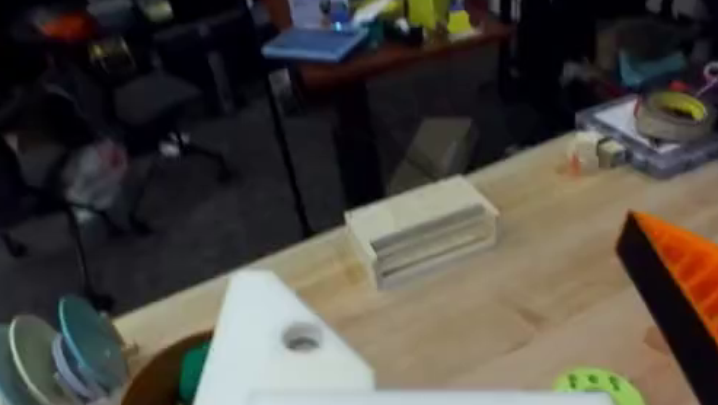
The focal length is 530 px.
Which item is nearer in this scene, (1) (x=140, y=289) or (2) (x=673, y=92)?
(2) (x=673, y=92)

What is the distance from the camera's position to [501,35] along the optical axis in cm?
161.7

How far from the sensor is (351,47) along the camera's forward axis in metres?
1.62

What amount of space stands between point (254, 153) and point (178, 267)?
880 mm

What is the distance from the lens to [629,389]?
498mm

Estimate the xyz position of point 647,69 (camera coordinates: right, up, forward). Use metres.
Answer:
(1.184, 0.547, 2.151)

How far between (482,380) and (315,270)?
27.9 centimetres

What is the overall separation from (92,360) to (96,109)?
6.305ft

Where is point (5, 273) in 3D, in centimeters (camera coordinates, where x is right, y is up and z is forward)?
(-154.2, -30.8, 235.2)

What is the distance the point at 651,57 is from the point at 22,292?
2.83 metres

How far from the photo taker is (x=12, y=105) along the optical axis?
2664 mm

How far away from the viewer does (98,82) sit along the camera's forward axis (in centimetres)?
219.8

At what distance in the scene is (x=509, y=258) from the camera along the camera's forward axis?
695mm

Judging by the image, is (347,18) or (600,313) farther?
(347,18)

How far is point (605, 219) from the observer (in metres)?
0.73

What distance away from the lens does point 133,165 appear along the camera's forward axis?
297.7 centimetres

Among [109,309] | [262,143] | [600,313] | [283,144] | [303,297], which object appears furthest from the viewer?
[262,143]

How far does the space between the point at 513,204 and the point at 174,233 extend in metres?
1.94

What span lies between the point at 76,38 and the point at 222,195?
64.93 inches

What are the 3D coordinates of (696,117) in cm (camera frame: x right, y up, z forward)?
(51.8, 13.1, 80.1)

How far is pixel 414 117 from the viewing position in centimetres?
291.8

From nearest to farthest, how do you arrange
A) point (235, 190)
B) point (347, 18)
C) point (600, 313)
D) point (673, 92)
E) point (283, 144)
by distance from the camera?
point (600, 313)
point (673, 92)
point (283, 144)
point (347, 18)
point (235, 190)

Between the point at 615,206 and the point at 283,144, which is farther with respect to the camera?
the point at 283,144
